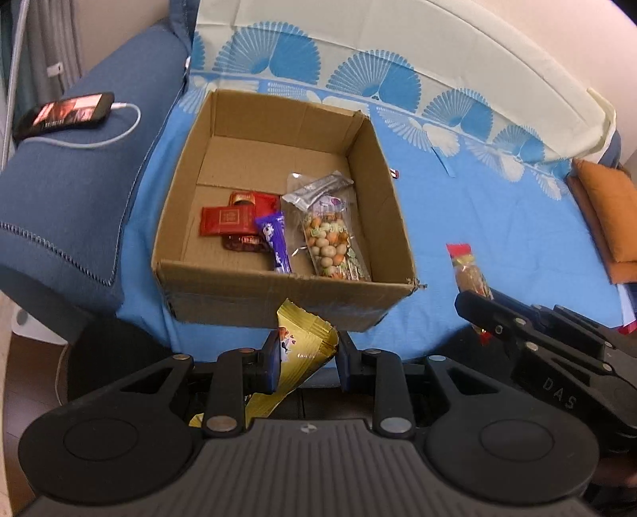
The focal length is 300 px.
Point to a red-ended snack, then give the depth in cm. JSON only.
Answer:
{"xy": [467, 268], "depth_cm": 17.5}

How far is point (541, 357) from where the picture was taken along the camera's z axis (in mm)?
98

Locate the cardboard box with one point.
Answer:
(278, 302)

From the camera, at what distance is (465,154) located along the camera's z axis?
0.73 meters

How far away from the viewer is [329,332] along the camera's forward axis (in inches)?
5.50

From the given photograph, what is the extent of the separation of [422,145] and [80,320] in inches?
31.66

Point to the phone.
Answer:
(63, 113)

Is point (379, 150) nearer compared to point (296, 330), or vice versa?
point (296, 330)

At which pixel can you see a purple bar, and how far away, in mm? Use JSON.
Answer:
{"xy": [275, 240], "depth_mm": 367}

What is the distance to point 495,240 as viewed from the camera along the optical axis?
58.2cm

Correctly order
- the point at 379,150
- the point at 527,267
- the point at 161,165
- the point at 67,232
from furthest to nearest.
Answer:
the point at 527,267, the point at 161,165, the point at 379,150, the point at 67,232

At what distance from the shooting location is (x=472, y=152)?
0.75 meters

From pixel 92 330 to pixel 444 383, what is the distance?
34.8cm

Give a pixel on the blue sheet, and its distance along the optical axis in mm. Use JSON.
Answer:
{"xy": [497, 214], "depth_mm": 633}

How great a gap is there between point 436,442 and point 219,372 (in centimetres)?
6.4

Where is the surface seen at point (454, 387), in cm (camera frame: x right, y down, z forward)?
(4.1, 3.5, 7.3)

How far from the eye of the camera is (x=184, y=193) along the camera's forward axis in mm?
353

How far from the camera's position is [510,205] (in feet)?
2.21

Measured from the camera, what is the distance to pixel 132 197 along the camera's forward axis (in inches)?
15.57

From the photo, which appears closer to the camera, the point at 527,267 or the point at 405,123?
the point at 527,267

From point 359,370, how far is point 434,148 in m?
0.76

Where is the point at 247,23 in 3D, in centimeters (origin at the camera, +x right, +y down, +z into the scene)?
(-15.0, -56.9, 51.1)

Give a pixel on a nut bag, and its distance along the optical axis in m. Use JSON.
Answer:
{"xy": [332, 242], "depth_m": 0.396}
